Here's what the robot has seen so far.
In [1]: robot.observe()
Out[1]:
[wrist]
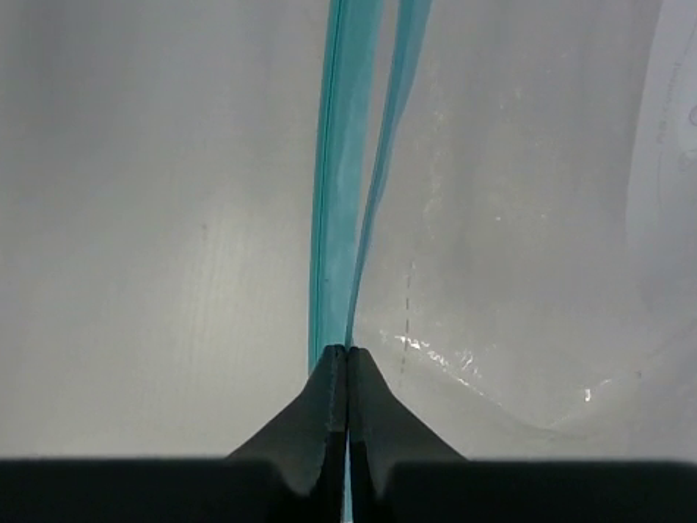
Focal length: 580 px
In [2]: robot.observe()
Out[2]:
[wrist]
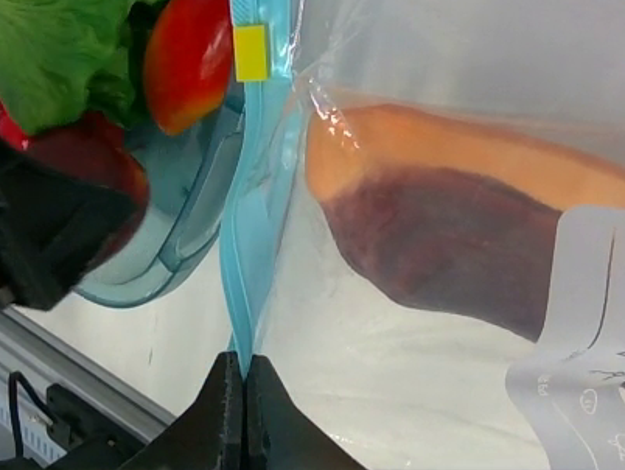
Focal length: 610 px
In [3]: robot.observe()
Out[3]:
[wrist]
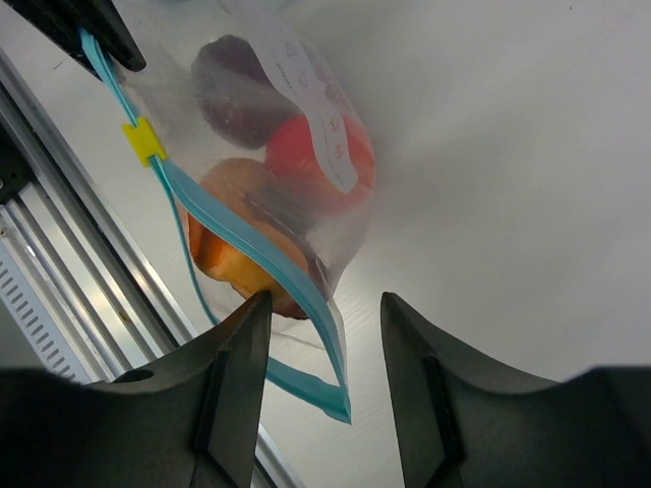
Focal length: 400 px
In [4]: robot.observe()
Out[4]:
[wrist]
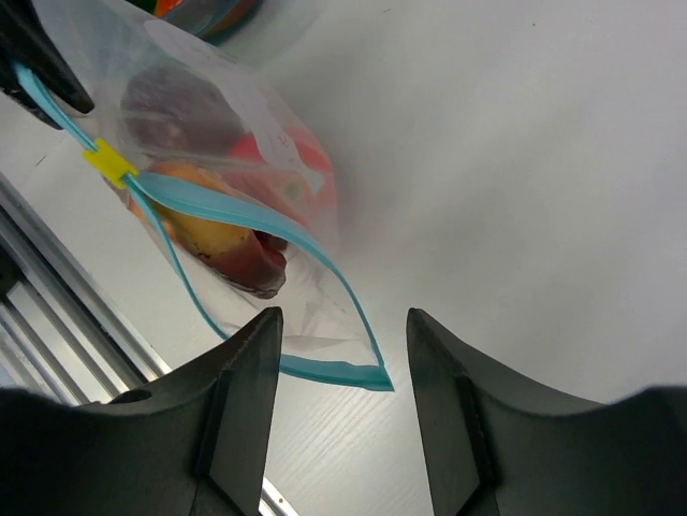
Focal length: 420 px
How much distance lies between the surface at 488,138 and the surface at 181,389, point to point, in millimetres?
roughly 359 mm
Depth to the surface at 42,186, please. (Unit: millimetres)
The camera is 448 mm from the surface at 42,186.
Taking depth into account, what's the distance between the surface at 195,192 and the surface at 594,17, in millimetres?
approx 403 mm
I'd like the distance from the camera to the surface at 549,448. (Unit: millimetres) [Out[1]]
It's roughly 288 mm from the lens.
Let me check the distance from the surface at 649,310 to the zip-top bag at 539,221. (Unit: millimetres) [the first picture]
Looks like 68 mm.
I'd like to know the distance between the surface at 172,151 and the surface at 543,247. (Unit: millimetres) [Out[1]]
Just about 182 mm.
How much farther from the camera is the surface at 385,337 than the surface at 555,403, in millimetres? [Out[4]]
About 301 mm.
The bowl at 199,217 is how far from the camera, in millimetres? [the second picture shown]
Roughly 324 mm.
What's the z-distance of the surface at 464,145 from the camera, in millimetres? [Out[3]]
364 mm, roughly.
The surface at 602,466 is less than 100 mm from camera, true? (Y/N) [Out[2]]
N
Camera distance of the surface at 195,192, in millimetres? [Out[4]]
It's 141 mm away.
